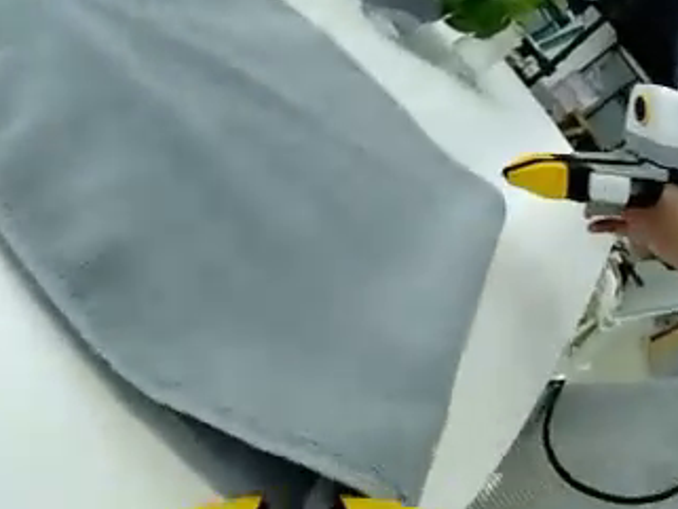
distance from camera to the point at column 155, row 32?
The camera is 232 millimeters from the point at column 155, row 32.

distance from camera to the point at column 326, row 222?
The camera is 233 millimeters from the point at column 326, row 222.

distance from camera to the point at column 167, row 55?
The camera is 227 millimeters from the point at column 167, row 55.

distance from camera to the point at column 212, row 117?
The camera is 220 millimeters from the point at column 212, row 117.

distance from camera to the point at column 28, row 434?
The camera is 98 millimeters from the point at column 28, row 434.

